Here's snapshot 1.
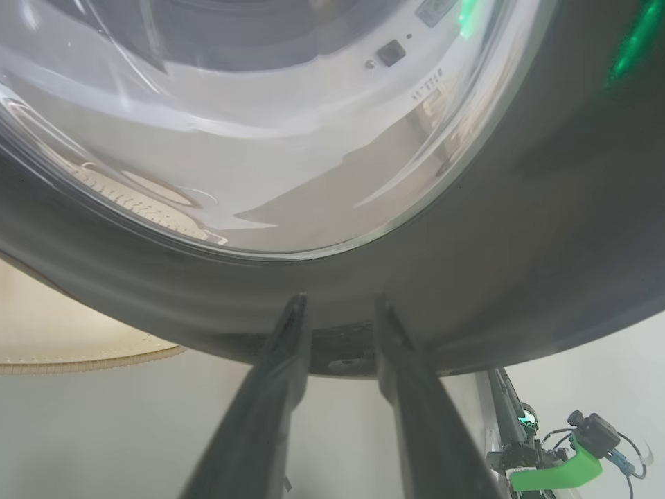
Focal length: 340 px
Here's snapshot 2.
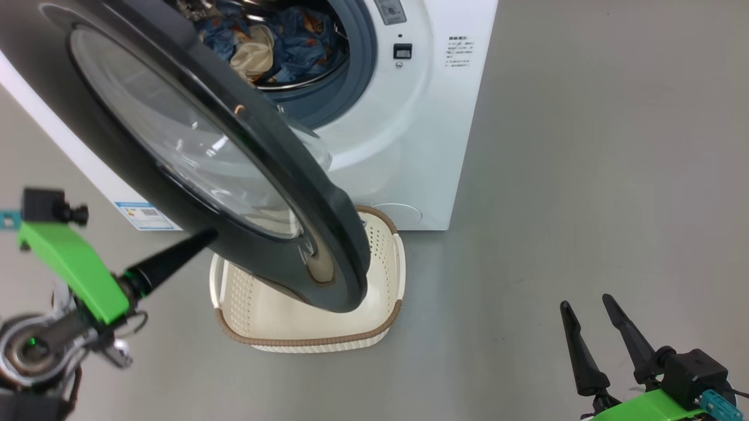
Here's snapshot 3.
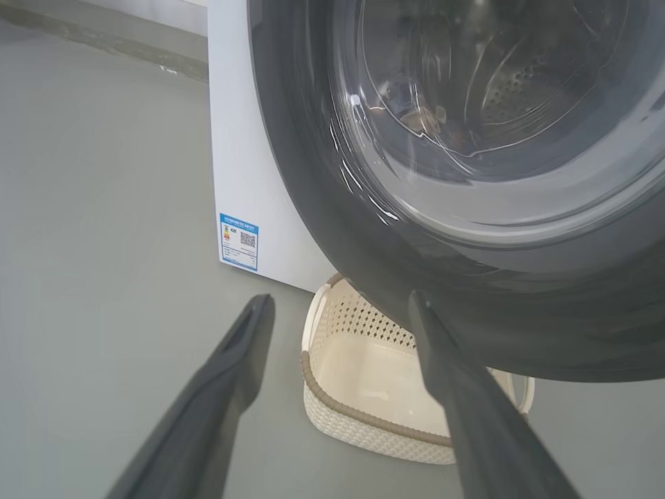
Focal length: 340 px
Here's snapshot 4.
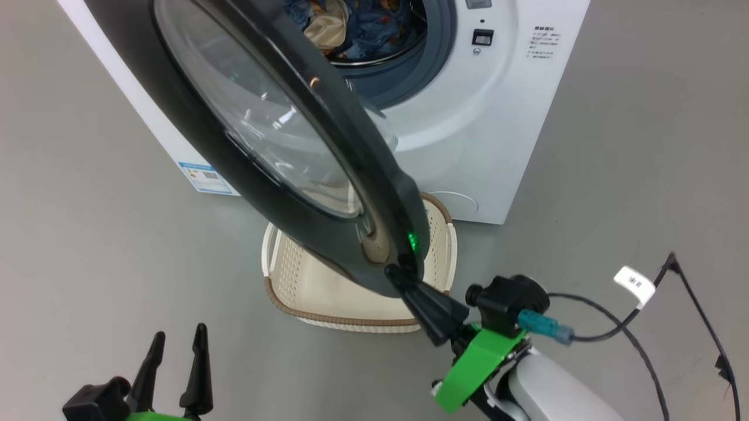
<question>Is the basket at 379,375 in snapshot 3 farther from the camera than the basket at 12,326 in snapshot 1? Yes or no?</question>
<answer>Yes.</answer>
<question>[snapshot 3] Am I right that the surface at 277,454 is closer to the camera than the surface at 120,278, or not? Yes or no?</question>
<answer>Yes.</answer>
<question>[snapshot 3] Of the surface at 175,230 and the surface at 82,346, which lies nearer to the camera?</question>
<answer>The surface at 82,346.</answer>
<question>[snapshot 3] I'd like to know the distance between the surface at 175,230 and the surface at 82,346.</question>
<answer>25.1 cm.</answer>
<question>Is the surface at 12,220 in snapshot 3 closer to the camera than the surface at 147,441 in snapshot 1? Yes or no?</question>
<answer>No.</answer>
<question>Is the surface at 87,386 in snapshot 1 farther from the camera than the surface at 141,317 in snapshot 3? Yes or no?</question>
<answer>No.</answer>
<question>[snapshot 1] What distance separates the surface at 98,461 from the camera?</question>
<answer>41.1 cm.</answer>
